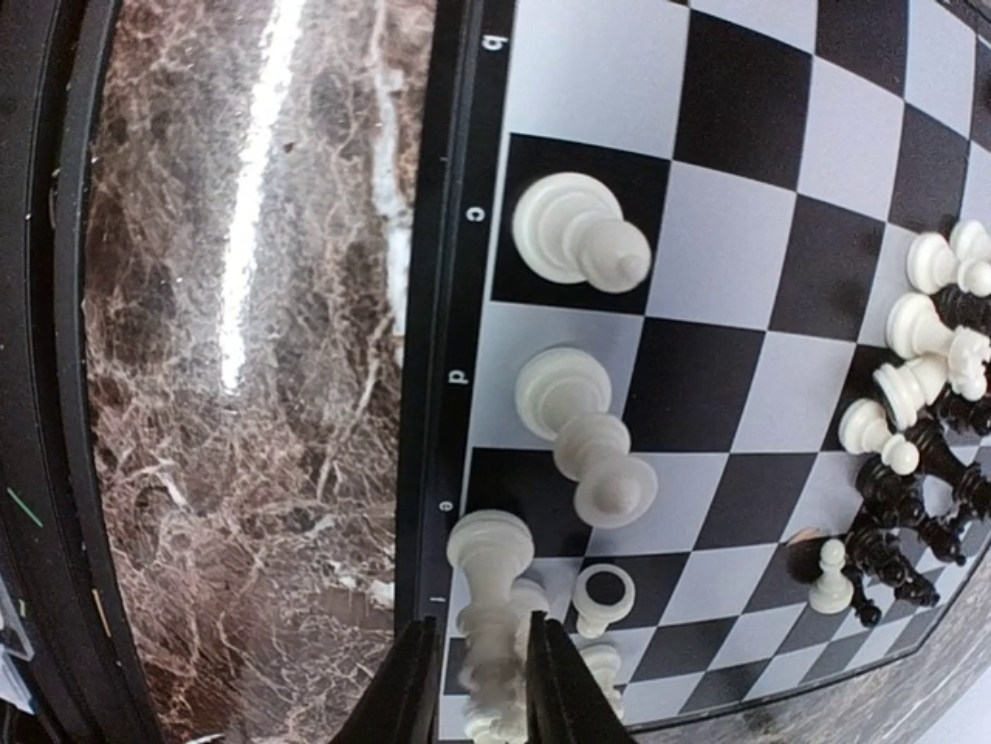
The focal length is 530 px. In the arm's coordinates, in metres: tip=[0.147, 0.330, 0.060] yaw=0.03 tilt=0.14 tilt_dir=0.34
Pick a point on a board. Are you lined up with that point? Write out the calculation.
Board: pixel (779, 140)
Spot straight below the gripper: (482, 642)
Offset right in the picture ~ 0.066 m
Offset up in the picture ~ 0.093 m
Picture right, in the arm's axes = (cos(yaw), sin(yaw)) = (cos(0.03), sin(0.03)) = (1.000, 0.030)
Picture up, in the arm's axes = (-sin(yaw), cos(yaw)) = (-0.030, 1.000)
Move = offset right * picture right + offset up * picture up = 0.066 * (1.000, 0.030) + 0.093 * (-0.030, 1.000) = (0.063, 0.095) m
New position = tip + move = (0.147, 0.330) + (0.063, 0.095) = (0.210, 0.425) m
Distance to move = sqrt(0.063**2 + 0.095**2) = 0.114 m
Lined up (within 0.02 m)? 0.114 >= 0.02, so no
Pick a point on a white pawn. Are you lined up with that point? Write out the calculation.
White pawn: pixel (830, 595)
Spot straight below the gripper: (482, 642)
Offset right in the picture ~ 0.114 m
Offset up in the picture ~ -0.035 m (measured in the arm's xy plane; from this camera angle, the point appears above the landing spot)
Picture right, in the arm's axes = (cos(yaw), sin(yaw)) = (cos(0.03), sin(0.03)) = (1.000, 0.030)
Picture up, in the arm's axes = (-sin(yaw), cos(yaw)) = (-0.030, 1.000)
Move = offset right * picture right + offset up * picture up = 0.114 * (1.000, 0.030) + (-0.035) * (-0.030, 1.000) = (0.115, -0.032) m
New position = tip + move = (0.147, 0.330) + (0.115, -0.032) = (0.262, 0.298) m
Distance to move = sqrt(0.115**2 + (-0.032)**2) = 0.119 m
Lined up (within 0.02 m)? 0.119 >= 0.02, so no
